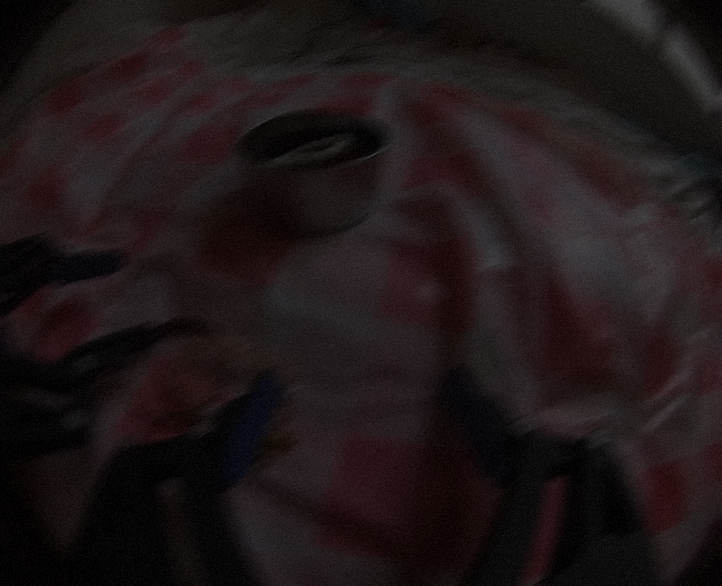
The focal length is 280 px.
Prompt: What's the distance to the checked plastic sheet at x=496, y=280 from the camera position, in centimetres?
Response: 13.9 centimeters

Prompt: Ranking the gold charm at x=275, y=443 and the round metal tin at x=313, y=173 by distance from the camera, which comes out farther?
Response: the round metal tin

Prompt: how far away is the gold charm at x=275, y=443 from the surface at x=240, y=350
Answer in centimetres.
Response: 4.8 centimeters

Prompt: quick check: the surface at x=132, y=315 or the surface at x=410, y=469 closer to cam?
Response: the surface at x=410, y=469

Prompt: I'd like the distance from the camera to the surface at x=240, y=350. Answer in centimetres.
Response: 12.3 centimeters

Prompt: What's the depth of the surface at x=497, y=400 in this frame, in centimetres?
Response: 8.9 centimeters

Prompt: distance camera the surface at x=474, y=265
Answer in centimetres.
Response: 12.5 centimeters

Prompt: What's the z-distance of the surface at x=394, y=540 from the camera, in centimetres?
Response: 7.5 centimeters

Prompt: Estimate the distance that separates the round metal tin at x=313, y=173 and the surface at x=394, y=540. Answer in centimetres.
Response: 16.9 centimeters

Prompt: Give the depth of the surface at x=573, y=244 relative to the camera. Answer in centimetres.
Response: 15.5 centimeters

